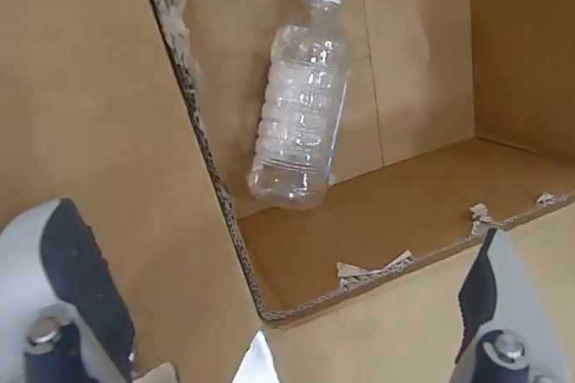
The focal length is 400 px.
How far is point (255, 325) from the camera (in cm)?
23.7
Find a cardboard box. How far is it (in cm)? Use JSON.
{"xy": [555, 22], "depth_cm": 30.1}
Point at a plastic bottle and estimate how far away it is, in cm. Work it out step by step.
Position in the image: (309, 55)
Edges: (268, 82), (344, 95)
Apparent size = √((344 − 268)² + (95 − 82)²) = 77 px
Real size ≈ 6.2 cm
Distance from the camera = focal length × real size / apparent size = 400 × 6.2 / 77 = 32.2 cm
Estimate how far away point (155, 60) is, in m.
0.167
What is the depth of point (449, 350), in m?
0.261
